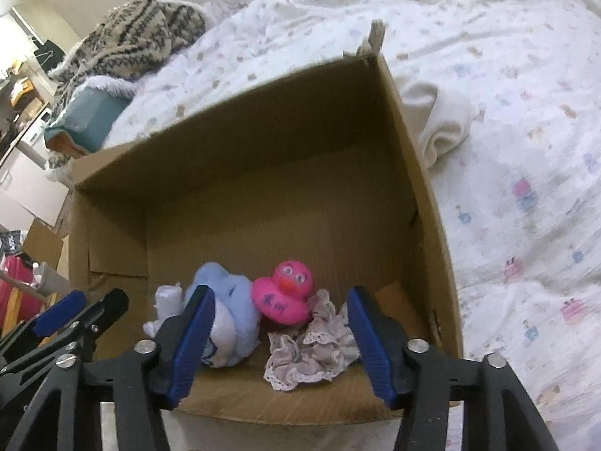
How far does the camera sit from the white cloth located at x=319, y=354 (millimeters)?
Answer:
About 165 mm.
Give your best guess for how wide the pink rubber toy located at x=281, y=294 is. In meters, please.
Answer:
I'd say 0.041 m.
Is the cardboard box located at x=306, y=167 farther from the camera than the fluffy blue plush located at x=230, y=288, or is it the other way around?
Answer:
That's the cardboard box.
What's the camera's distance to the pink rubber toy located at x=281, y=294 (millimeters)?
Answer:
It's 187 mm away.
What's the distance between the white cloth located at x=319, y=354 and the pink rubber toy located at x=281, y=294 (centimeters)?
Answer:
Estimated: 4.8 cm.
